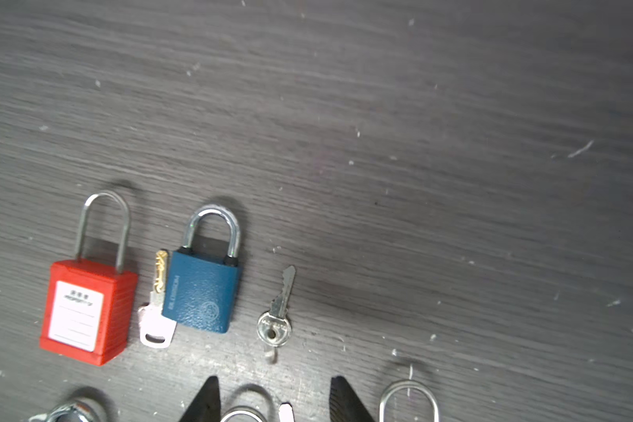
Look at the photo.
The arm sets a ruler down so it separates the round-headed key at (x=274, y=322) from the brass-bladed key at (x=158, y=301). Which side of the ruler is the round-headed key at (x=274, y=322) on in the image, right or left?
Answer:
right
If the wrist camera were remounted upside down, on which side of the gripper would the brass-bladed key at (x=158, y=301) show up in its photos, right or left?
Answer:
right
